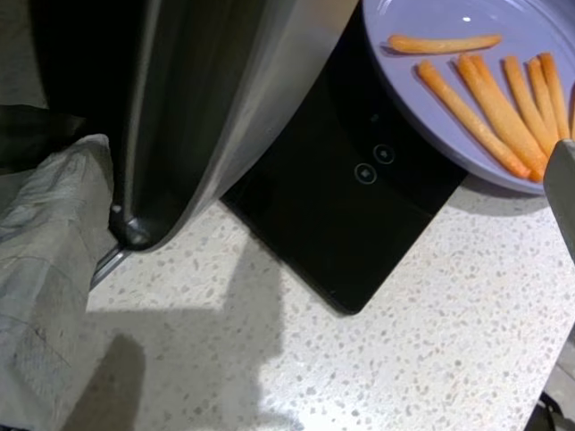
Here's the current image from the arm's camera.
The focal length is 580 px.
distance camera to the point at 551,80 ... 14.5 inches
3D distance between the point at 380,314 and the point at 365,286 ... 0.6 inches
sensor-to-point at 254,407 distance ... 9.5 inches
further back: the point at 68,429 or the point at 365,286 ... the point at 365,286
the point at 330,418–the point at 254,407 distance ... 1.4 inches
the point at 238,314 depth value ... 10.1 inches
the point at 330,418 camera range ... 9.9 inches
